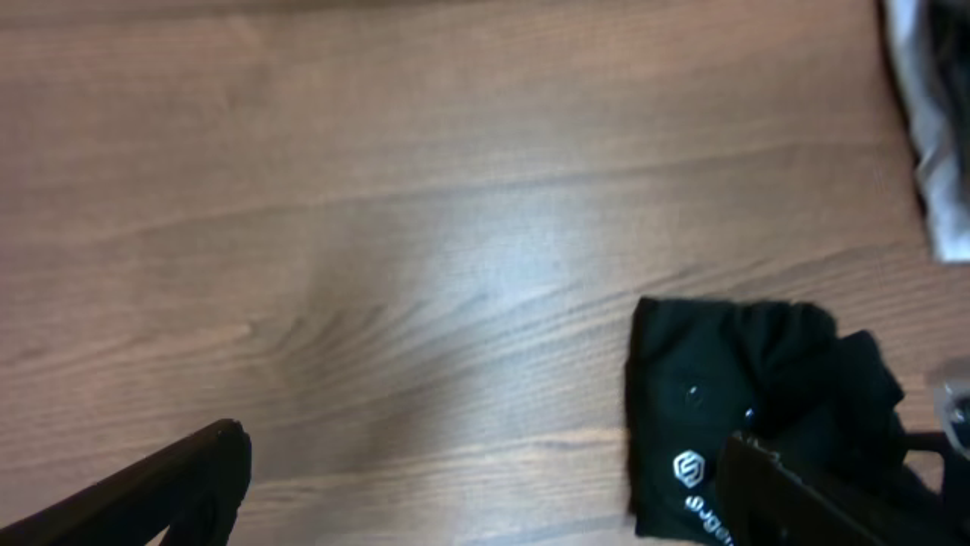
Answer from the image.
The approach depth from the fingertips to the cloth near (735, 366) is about 262 millimetres.
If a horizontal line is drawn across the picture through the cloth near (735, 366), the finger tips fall below it.
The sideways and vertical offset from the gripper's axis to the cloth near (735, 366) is 207 millimetres right and 175 millimetres down.
